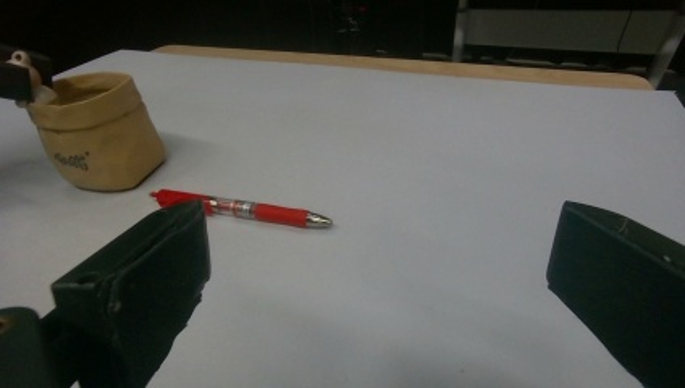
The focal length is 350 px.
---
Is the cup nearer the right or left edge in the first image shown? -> left
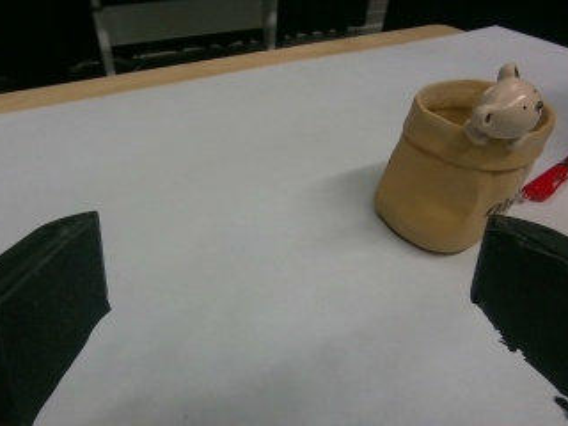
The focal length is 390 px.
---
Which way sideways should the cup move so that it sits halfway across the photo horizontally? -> left
